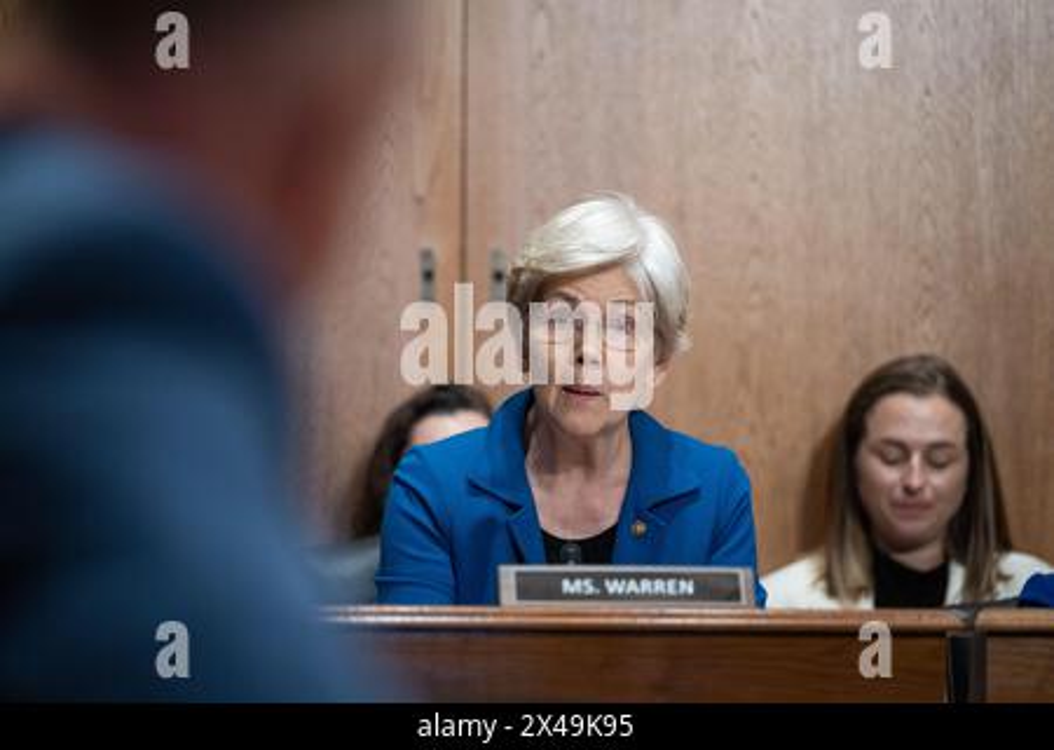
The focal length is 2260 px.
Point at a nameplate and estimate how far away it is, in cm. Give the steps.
Pixel: (626, 584)
Opposite edges: (500, 584), (753, 587)
Size in the image = sqrt((753 - 500)^2 + (587 - 584)^2) = 253 px
True size ≈ 24.1 cm
Distance from the camera = focal length * true size / size in the image = 2260 * 24.1 / 253 = 215.3 cm
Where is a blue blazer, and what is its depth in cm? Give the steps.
Pixel: (500, 509)
Opposite edges: (382, 533), (748, 495)
Size in the image = sqrt((748 - 382)^2 + (533 - 495)^2) = 368 px
True size ≈ 39.4 cm
Distance from the camera = focal length * true size / size in the image = 2260 * 39.4 / 368 = 242.0 cm
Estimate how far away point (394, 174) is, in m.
3.545
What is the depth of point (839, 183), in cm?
355.2
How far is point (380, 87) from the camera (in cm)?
148.8
